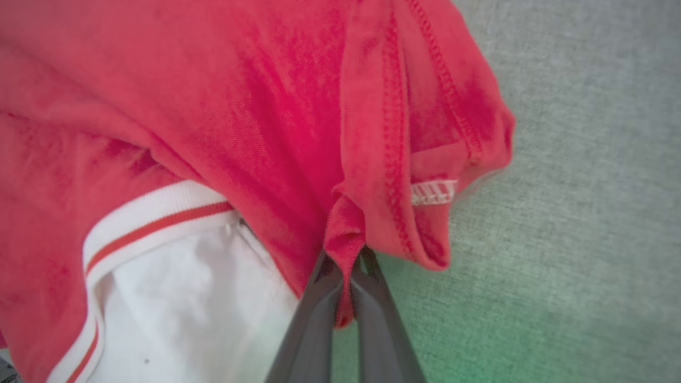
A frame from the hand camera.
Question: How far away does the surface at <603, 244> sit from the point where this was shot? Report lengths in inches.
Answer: Around 3 inches

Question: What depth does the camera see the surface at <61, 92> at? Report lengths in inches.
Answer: Around 4 inches

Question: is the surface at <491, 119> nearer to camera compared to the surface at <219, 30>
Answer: Yes

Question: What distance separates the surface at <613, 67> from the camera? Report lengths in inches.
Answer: Around 3 inches

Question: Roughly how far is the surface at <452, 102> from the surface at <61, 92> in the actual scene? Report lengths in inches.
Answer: Around 6 inches

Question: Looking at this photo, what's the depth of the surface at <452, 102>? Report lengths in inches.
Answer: Around 3 inches

